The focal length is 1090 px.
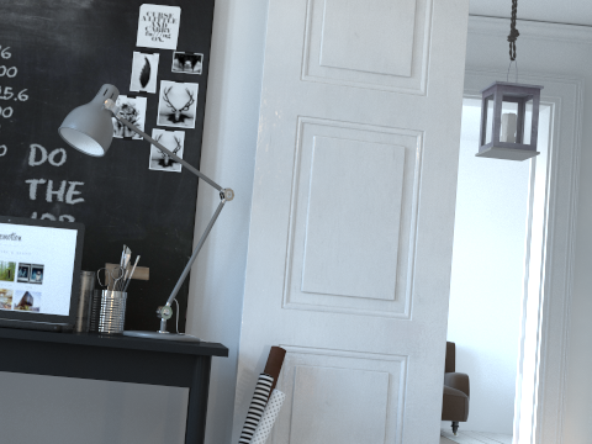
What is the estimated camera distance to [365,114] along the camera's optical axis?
138 inches

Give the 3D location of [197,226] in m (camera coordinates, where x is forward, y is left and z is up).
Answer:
(3.54, 0.32, -0.01)

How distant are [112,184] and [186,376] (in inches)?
35.9

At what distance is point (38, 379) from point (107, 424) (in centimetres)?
26

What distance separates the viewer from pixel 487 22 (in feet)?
22.2

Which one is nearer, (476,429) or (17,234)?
(17,234)

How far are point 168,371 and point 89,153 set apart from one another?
719 mm

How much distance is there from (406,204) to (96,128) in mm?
1063

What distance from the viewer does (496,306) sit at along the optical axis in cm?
1078

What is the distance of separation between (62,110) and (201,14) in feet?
1.81

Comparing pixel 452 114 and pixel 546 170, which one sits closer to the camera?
pixel 452 114

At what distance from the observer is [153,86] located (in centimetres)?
351

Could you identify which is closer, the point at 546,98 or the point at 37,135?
the point at 37,135

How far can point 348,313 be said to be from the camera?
11.3 feet

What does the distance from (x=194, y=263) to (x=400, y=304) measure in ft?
2.20

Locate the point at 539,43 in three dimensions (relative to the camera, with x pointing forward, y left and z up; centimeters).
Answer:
(688, -150, 110)

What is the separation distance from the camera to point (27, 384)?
3.44 m

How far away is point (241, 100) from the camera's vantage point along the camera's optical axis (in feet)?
11.8

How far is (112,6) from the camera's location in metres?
3.52

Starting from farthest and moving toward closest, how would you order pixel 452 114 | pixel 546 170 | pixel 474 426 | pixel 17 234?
1. pixel 474 426
2. pixel 546 170
3. pixel 452 114
4. pixel 17 234

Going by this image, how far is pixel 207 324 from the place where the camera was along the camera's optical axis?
11.5 feet

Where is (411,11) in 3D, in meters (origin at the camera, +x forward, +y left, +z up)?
(3.57, -0.37, 0.68)

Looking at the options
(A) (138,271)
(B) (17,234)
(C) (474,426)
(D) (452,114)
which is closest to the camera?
(B) (17,234)
